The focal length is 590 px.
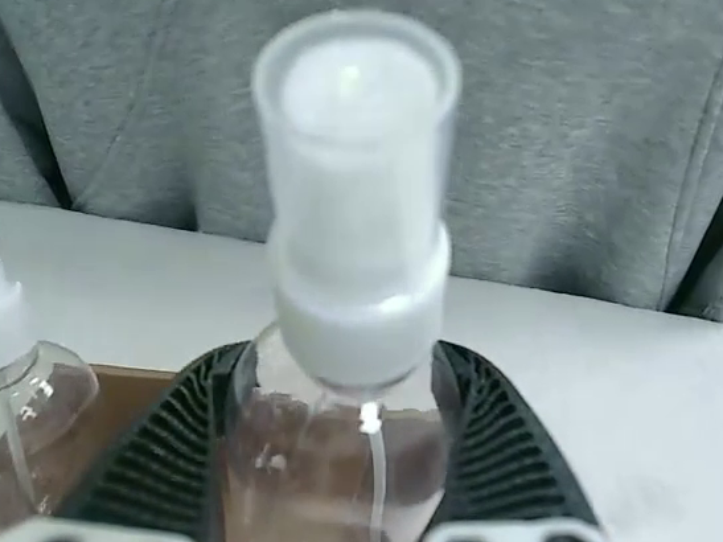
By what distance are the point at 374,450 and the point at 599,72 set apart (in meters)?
0.225

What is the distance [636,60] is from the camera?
25.9 cm

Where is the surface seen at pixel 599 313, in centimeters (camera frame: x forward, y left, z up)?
(34.9, -13.8, -2.5)

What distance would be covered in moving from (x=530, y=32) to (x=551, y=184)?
0.235 ft

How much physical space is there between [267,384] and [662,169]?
239 millimetres

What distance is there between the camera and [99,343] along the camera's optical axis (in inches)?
11.77

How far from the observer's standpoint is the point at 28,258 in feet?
1.114

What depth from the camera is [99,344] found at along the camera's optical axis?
0.298 metres

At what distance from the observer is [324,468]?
0.337ft

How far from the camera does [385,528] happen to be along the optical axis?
0.348 ft

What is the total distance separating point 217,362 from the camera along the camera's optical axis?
0.116 metres

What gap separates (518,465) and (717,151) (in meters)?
0.240

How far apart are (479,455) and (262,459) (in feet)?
0.123

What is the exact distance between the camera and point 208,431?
103 mm

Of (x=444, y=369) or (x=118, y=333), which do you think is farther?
(x=118, y=333)

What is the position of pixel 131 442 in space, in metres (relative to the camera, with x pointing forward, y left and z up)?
(0.095, 0.037, -0.027)

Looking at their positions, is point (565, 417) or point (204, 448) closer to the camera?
point (204, 448)

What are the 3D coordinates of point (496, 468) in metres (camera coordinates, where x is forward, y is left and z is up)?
(0.090, -0.020, -0.030)

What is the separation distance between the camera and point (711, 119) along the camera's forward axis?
10.37 inches

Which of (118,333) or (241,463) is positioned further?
(118,333)

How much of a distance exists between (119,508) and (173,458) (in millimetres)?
14
